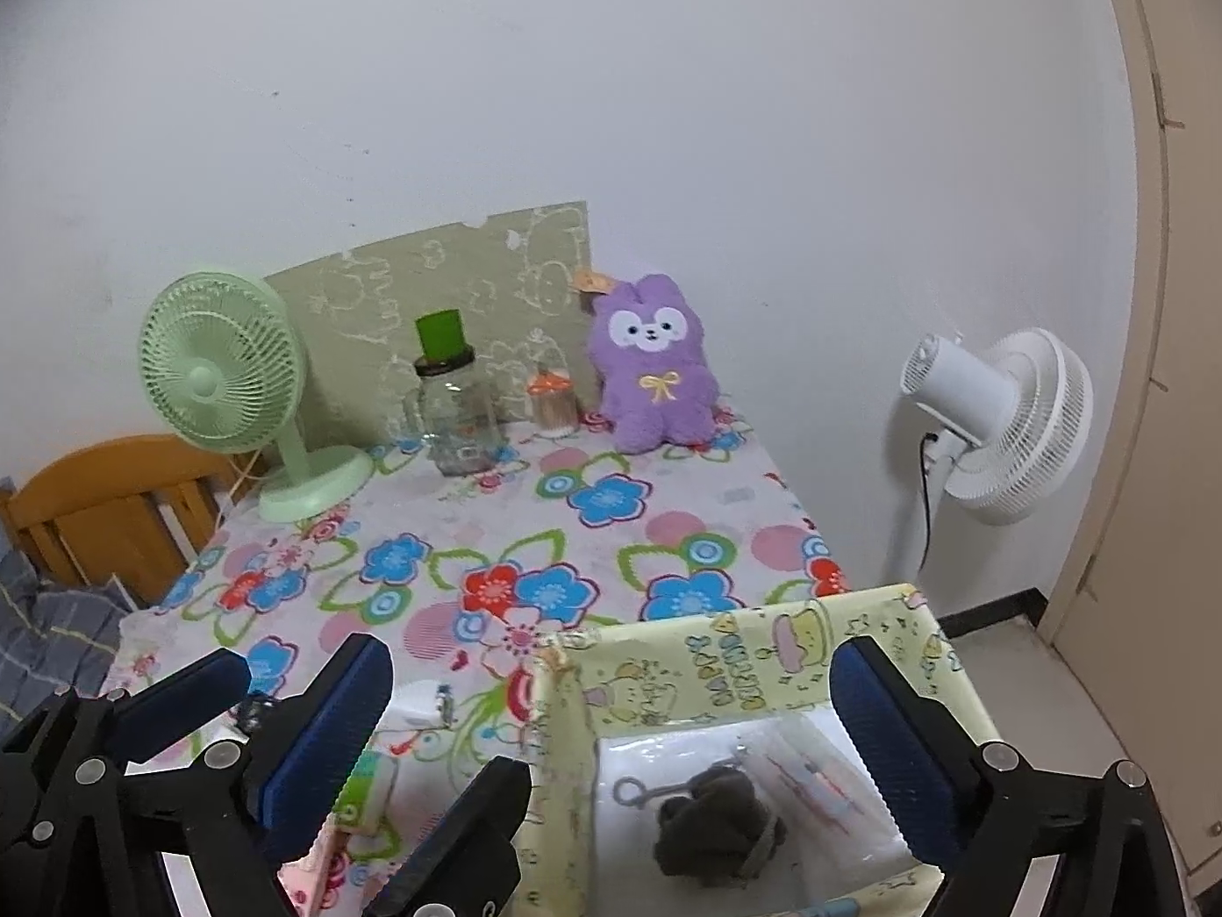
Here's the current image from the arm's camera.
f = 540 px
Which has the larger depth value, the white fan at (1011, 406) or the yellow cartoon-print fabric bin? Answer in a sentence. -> The white fan is more distant.
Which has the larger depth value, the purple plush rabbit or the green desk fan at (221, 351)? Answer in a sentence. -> The purple plush rabbit is more distant.
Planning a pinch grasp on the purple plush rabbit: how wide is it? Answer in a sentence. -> I'd put it at 12.2 centimeters.
